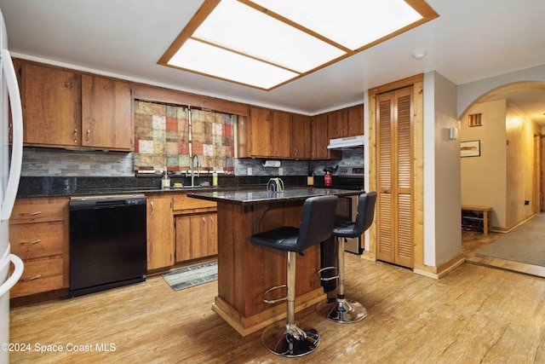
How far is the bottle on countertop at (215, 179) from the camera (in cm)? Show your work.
Edge pixels: (215, 170), (215, 187)
Actual size ≈ 25.4 cm
Apparent size = 187 - 170 = 17 px
Focal length ≈ 260 px
Depth = focal length × actual size / apparent size = 260 × 25.4 / 17 = 388.5 cm
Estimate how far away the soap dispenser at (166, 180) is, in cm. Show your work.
Edge pixels: (166, 169), (165, 189)
Actual size ≈ 26.8 cm
Apparent size = √((166 - 165)² + (189 - 169)²) = 20 px
Depth = focal length × actual size / apparent size = 260 × 26.8 / 20 = 348.4 cm
